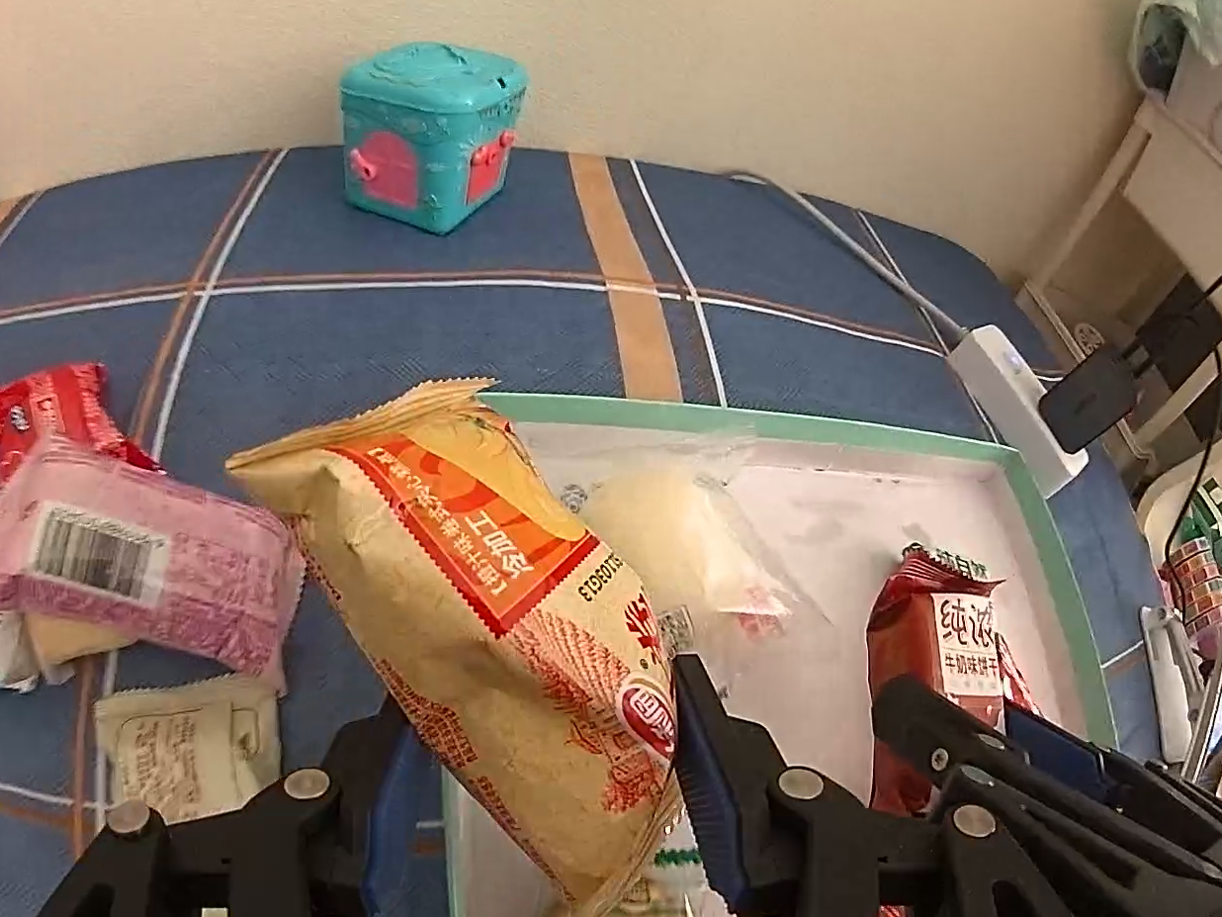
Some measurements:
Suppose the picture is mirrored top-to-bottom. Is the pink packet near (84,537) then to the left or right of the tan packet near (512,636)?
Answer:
left
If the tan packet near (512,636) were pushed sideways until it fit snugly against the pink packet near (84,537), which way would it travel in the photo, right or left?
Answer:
left
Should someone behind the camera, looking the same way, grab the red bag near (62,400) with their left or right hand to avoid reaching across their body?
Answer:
left
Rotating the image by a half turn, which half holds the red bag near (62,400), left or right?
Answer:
right
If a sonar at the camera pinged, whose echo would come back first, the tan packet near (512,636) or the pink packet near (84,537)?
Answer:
the tan packet
